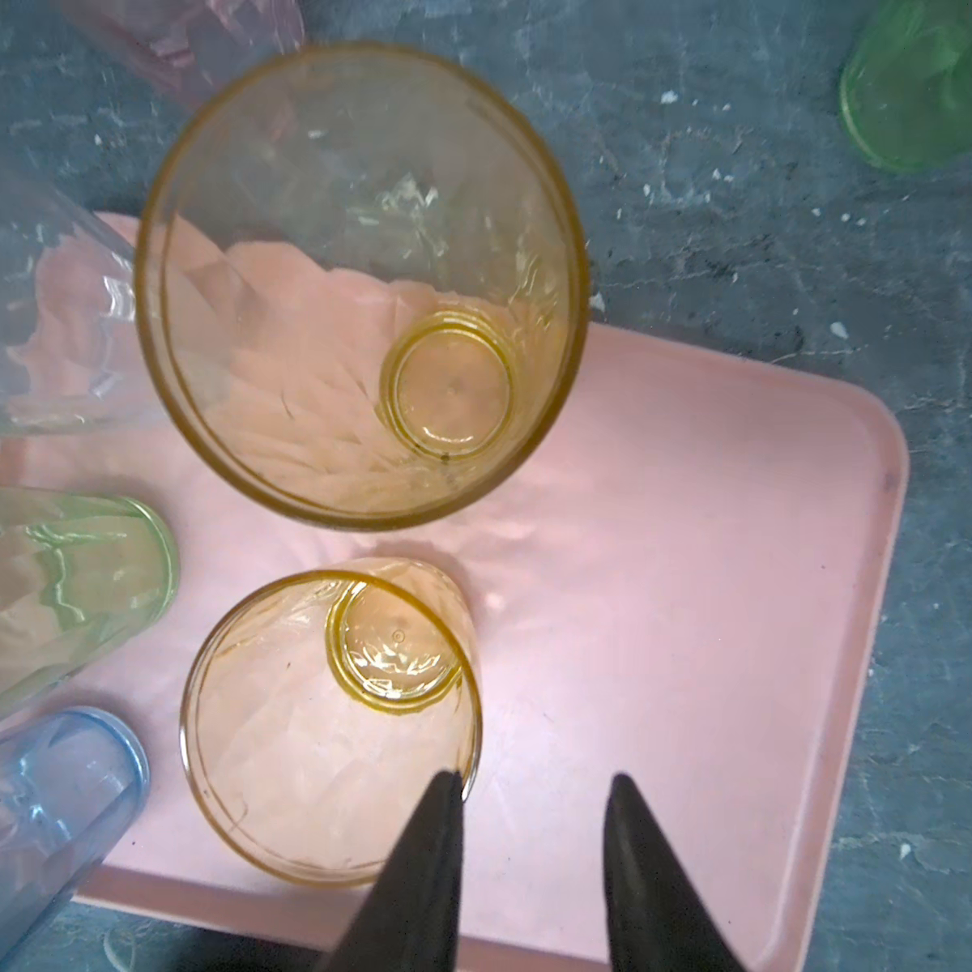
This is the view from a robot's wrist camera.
How far must I translate sideways so my jaws align with the salmon-pink tray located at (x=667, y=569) in centimetres? Digits only. Count right as positive. Answer: 6.3
How far into the scene is the salmon-pink tray, counting from the camera in centimetres? Digits only. Answer: 24.4
